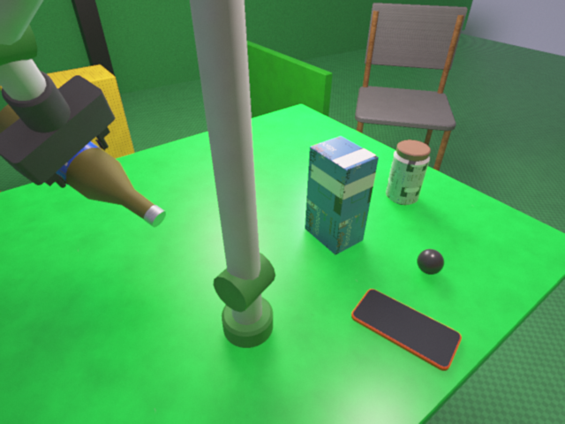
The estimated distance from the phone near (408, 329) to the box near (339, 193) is 223 mm.
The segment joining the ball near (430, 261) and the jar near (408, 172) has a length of 201 mm.
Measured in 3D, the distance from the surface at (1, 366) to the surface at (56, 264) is 185 mm.
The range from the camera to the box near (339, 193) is 593 mm.
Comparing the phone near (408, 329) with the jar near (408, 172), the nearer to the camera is the phone.
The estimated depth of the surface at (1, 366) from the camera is 497 mm.
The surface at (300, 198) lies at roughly 802 mm from the camera.
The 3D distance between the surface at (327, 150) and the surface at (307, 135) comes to 445 mm.
